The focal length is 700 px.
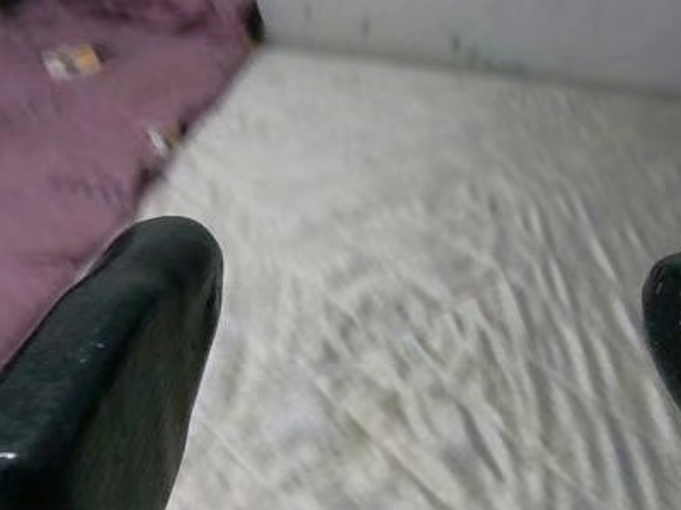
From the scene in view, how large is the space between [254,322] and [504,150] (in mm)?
560

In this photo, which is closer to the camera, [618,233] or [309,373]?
[309,373]

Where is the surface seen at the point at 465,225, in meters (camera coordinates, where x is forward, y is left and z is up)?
(0.858, -0.157, 0.038)

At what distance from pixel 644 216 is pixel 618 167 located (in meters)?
0.15

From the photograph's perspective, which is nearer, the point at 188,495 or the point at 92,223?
the point at 188,495

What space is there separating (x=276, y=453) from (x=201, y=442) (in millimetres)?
59

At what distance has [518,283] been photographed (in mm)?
763

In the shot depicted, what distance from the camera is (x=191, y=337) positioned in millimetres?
93

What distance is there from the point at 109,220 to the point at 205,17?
610mm

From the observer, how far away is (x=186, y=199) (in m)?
0.86

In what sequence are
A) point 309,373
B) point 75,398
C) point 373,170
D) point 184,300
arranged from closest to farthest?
point 75,398 → point 184,300 → point 309,373 → point 373,170

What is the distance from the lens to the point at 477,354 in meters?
0.66

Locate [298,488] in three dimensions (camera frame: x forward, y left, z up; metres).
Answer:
(0.526, 0.030, -0.174)

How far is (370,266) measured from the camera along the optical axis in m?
0.77

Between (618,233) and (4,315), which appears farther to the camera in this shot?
(618,233)

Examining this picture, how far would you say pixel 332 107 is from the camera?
44.97 inches

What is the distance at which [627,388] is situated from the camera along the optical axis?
0.63m

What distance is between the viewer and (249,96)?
3.789 ft

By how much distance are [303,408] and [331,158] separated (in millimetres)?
475

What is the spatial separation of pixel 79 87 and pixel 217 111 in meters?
0.20

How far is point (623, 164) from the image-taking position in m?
1.06

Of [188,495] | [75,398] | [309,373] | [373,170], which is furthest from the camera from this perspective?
[373,170]

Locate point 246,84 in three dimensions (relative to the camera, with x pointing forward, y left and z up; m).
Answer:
(1.198, 0.162, 0.296)
